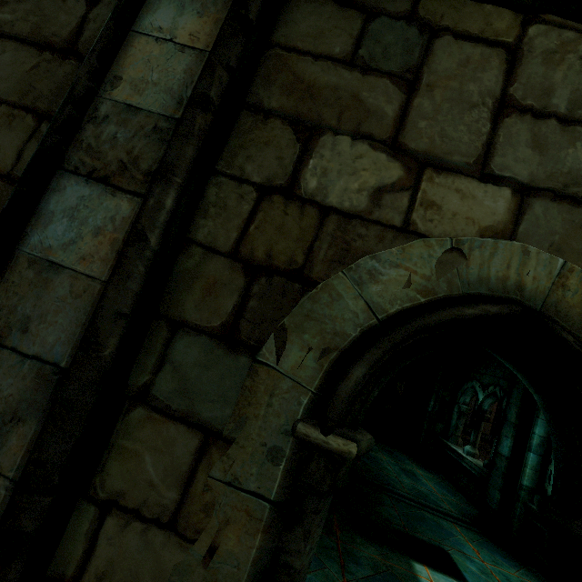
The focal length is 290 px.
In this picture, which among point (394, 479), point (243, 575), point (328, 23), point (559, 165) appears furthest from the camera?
point (394, 479)

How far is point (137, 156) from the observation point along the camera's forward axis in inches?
38.8

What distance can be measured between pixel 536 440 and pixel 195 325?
7.61m

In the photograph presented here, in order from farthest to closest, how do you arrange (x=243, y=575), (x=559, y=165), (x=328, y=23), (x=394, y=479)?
(x=394, y=479), (x=328, y=23), (x=559, y=165), (x=243, y=575)

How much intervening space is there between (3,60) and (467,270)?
6.85 feet

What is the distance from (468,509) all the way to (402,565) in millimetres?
4126

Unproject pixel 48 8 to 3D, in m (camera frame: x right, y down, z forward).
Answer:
(-1.07, -1.25, 1.29)

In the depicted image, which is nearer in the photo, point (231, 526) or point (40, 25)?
point (231, 526)

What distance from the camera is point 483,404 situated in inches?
319

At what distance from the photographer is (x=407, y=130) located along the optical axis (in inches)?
43.7

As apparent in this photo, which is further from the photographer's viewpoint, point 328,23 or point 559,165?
point 328,23

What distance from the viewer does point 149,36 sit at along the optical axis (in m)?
1.06

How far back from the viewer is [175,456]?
0.97 metres

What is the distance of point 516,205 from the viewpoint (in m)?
1.05

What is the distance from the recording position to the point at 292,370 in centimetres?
98

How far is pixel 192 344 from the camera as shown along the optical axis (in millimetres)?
1022

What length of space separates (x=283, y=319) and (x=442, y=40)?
4.18 ft

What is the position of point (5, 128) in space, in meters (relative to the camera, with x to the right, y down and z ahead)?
(-1.18, -0.67, 1.21)

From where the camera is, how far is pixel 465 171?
1.07 m

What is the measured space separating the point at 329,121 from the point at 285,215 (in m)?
0.42

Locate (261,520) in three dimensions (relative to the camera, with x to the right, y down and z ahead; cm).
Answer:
(-9, 72, 92)

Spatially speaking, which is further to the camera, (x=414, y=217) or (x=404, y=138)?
(x=404, y=138)

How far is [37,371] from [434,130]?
1.58 meters
